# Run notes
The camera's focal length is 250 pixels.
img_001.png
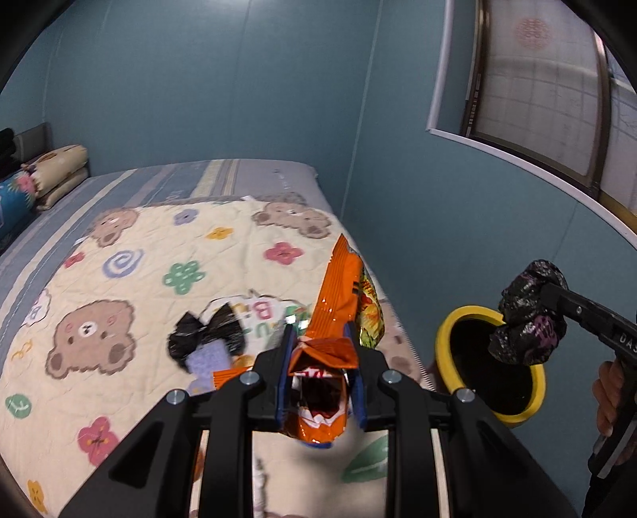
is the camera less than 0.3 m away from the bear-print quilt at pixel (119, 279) no
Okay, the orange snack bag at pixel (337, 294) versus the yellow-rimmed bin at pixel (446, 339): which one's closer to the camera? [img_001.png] That's the orange snack bag.
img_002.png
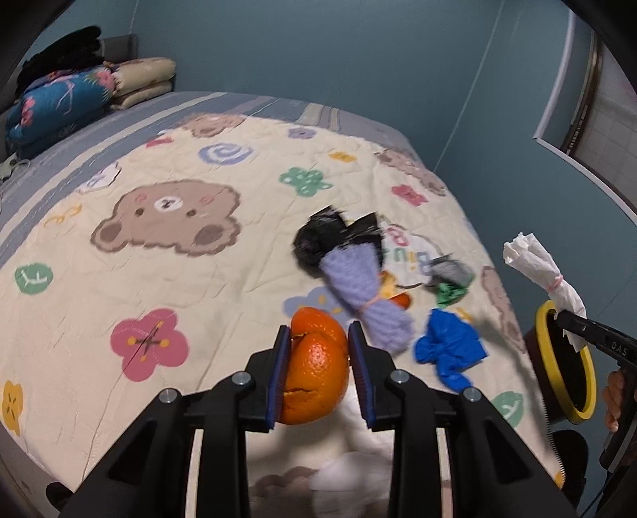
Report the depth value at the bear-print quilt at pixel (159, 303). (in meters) Estimated at 0.211 m.
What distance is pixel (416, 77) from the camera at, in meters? Close to 1.108 m.
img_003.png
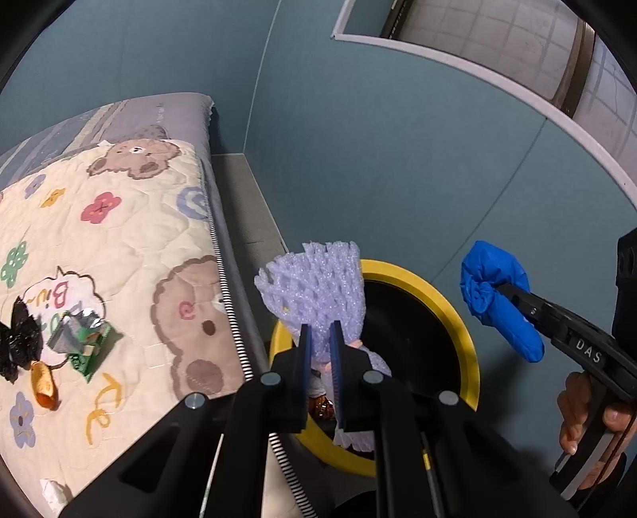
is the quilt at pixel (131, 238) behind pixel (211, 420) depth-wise yes
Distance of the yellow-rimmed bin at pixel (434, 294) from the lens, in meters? I'd say 0.330 m.
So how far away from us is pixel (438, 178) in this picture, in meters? Depth: 0.387 m.
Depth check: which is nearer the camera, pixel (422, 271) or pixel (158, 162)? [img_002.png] Pixel (422, 271).
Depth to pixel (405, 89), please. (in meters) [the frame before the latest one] Close to 1.193 m.
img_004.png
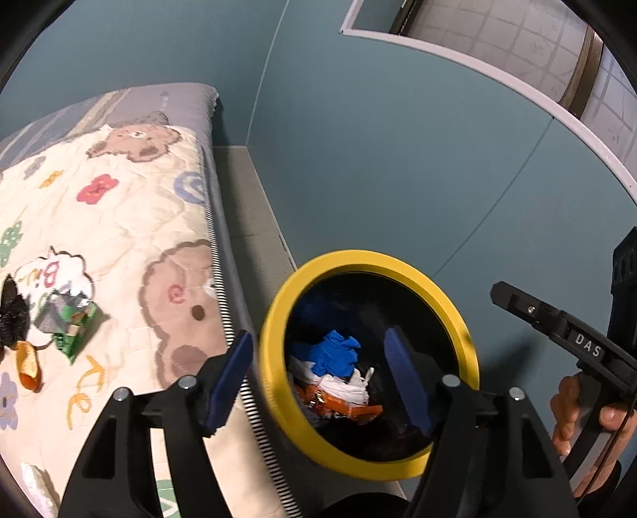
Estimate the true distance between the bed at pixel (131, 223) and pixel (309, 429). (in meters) roughly 0.325 m
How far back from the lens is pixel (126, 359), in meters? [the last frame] Approximately 0.168 m.
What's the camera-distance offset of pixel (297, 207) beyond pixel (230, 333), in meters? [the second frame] Just about 0.158 m.
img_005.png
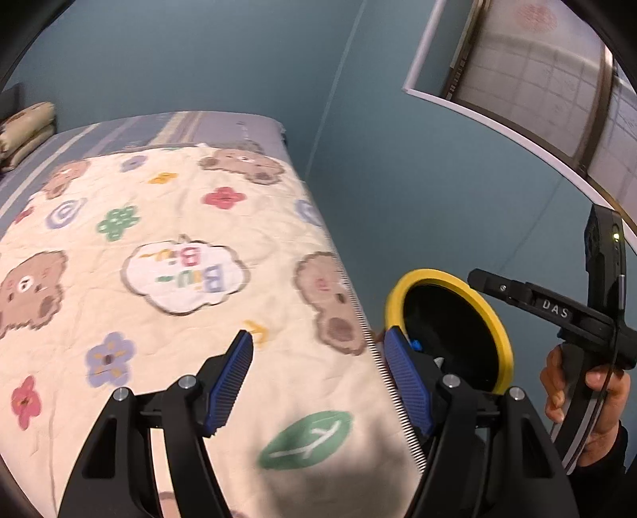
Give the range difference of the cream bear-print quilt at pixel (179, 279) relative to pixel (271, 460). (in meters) Just about 0.125 m.
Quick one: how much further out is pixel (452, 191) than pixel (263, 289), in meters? 0.255 m farther.
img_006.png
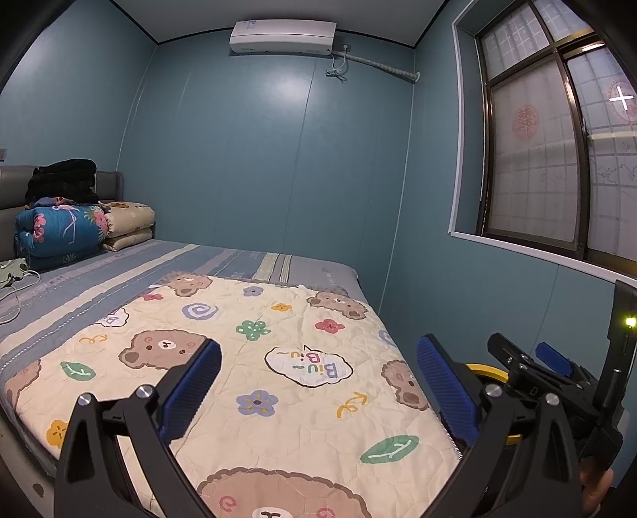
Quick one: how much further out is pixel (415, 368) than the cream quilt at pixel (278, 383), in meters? It's 0.737 m farther away.
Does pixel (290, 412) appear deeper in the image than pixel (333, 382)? no
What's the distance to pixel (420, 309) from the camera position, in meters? I'd estimate 1.301 m.
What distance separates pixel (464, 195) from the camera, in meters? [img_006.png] Pixel (464, 195) sits about 1.035 m away.
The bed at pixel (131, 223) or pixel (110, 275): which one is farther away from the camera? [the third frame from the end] The bed at pixel (131, 223) is more distant.
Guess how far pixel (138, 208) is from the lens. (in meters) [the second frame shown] Its depth is about 0.292 m.
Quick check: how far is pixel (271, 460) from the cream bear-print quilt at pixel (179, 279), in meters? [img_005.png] Looks like 0.262 m.
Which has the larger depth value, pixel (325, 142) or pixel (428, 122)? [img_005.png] Pixel (325, 142) lies farther out.
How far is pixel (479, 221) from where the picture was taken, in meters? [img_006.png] About 1.046 m.
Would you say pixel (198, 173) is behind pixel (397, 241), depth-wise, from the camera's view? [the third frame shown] no
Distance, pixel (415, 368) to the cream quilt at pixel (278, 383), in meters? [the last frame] roughly 1.012 m
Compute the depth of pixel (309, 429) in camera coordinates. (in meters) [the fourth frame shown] It's roughly 0.168 m from the lens.
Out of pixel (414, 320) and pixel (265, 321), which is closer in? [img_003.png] Looks like pixel (414, 320).
